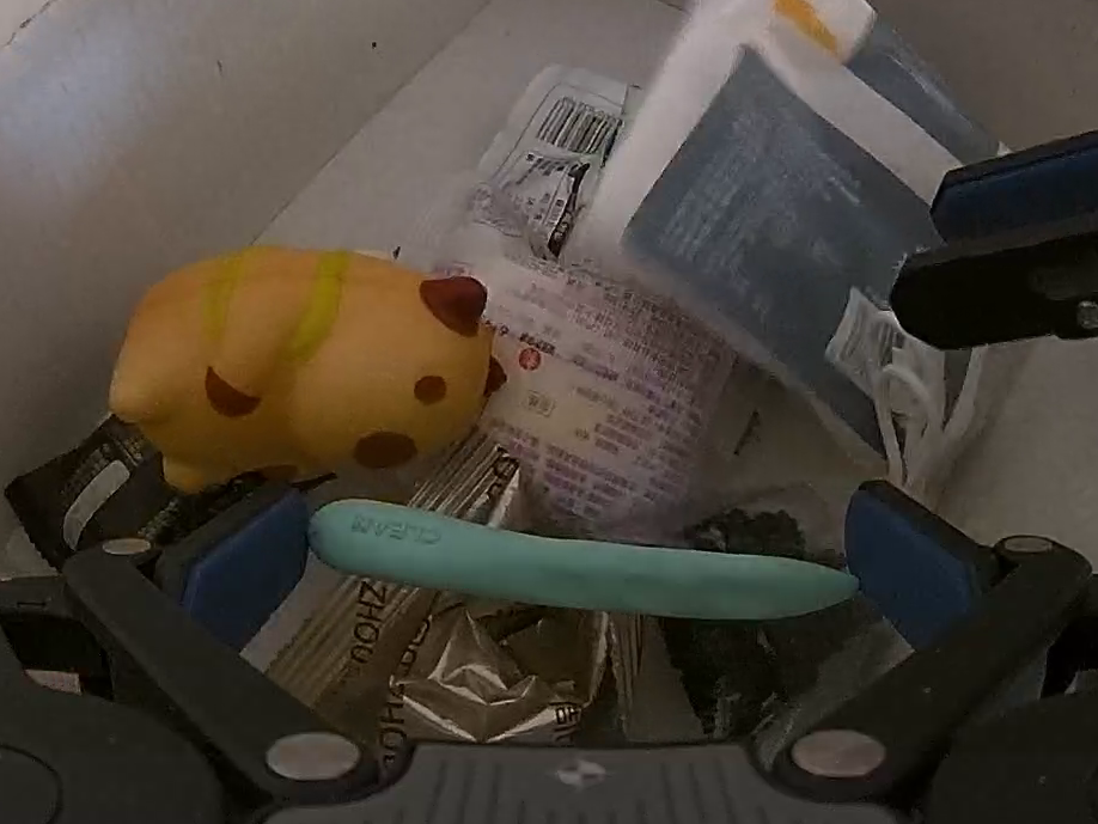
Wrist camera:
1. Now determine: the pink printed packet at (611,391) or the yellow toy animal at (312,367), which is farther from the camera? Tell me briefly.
The pink printed packet is further away.
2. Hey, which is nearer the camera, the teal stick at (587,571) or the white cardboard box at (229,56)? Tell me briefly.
The teal stick is closer.
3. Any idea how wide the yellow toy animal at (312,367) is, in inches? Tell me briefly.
roughly 1.8 inches
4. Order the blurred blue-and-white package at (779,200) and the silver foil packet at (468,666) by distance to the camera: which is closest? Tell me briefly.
The silver foil packet, by the look of it.
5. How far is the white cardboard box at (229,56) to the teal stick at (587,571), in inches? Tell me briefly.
My estimate is 5.7 inches.
